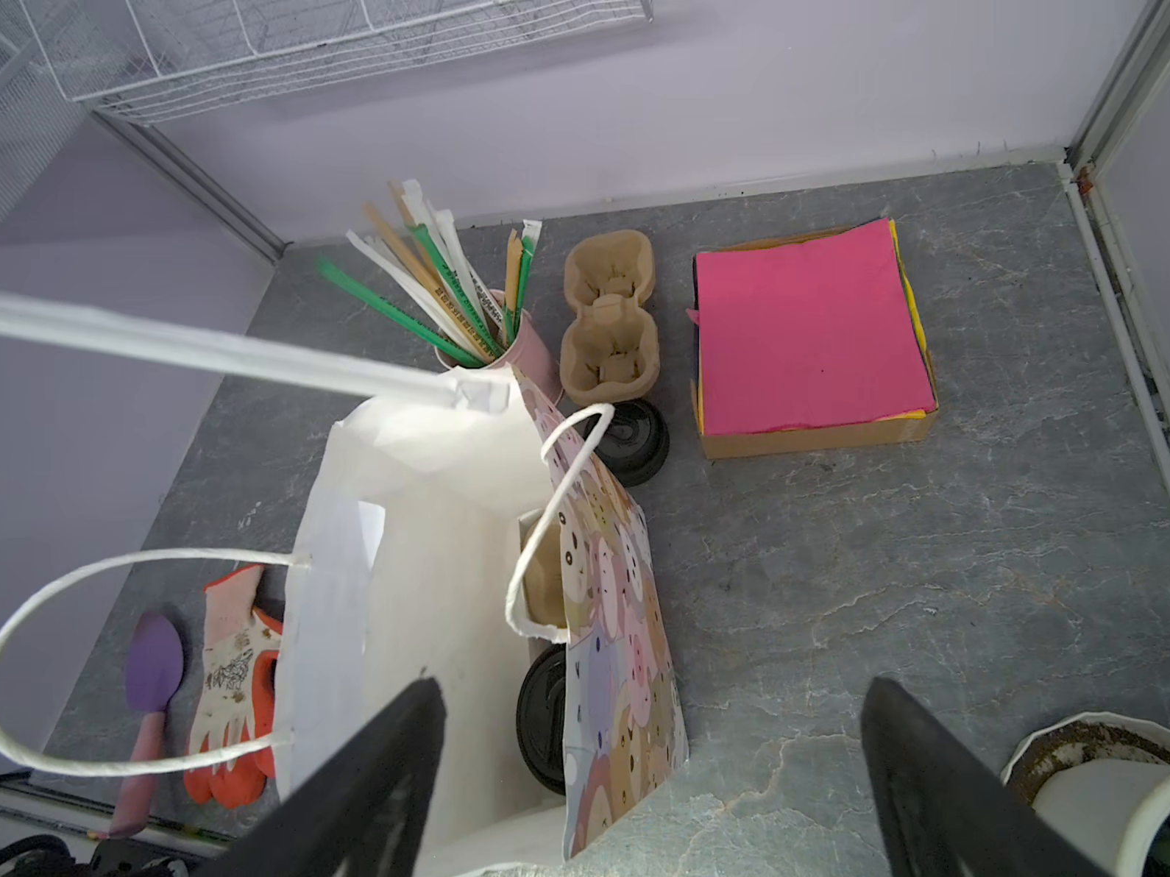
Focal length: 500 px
camera range to the loose black lid (centimeters) = 50.3
the pink paper sheet width (centimeters) = 19.8
